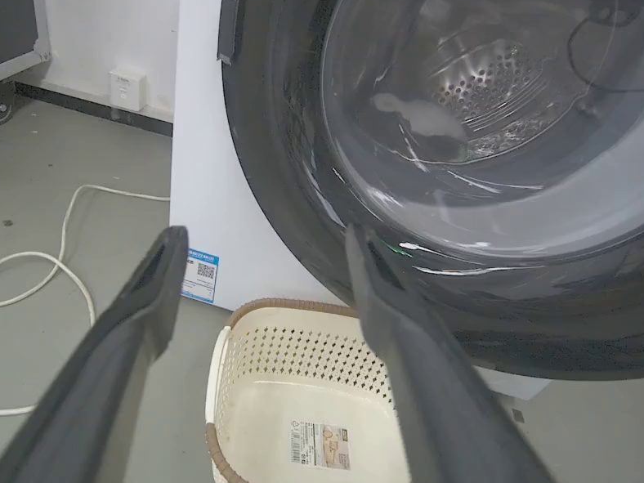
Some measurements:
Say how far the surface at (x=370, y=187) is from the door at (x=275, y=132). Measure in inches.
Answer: 5.4 inches
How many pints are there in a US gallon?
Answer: There are 8 pints in a US gallon.
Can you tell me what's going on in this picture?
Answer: A gripper's two dark fingers reach out over a cream plastic basket on a grey floor, in front of a white front-loading washing machine.
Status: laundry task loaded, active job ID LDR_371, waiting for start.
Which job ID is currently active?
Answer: The active job ID is LDR_371.
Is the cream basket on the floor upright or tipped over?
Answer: The cream basket is standing upright.
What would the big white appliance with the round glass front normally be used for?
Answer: Washing clothes
